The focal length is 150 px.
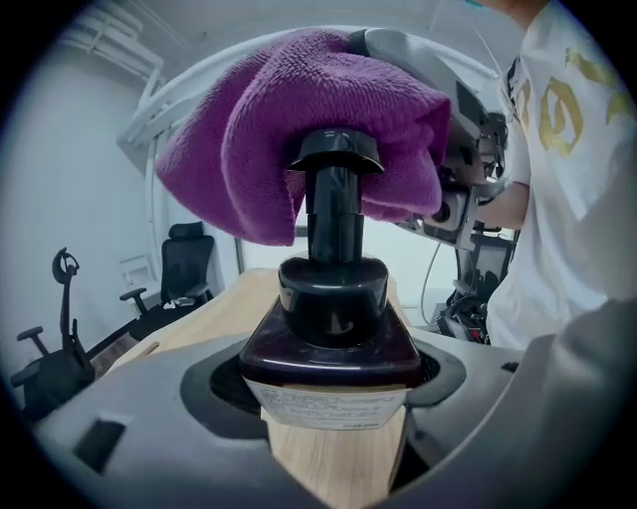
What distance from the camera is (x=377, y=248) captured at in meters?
1.381

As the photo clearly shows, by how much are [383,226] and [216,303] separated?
1.361 m

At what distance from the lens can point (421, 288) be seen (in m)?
1.450

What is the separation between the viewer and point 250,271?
2.573 ft

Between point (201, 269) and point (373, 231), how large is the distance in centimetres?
152.6

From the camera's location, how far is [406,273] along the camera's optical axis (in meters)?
1.417

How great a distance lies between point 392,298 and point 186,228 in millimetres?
1618

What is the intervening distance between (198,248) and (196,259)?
10.5cm

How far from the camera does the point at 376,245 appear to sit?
137.6 cm

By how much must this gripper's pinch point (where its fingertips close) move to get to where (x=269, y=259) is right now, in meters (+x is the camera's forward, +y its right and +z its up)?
(1.405, -0.573, -0.008)

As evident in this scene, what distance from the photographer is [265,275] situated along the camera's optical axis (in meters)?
0.737

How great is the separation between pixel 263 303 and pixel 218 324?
16.2 centimetres

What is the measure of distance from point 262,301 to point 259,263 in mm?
1134

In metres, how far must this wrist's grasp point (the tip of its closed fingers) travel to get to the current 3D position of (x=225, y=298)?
0.559

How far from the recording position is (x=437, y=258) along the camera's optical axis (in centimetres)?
135.0

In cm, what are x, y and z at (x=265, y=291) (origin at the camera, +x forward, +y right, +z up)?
(57.4, -23.4, -15.2)

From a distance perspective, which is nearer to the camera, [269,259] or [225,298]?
[225,298]

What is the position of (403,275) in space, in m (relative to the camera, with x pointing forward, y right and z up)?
(1.423, 0.815, -0.223)

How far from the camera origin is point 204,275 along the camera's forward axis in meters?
1.020

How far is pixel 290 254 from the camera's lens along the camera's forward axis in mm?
1484

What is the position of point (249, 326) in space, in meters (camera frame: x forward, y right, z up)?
(0.372, -0.207, -0.203)
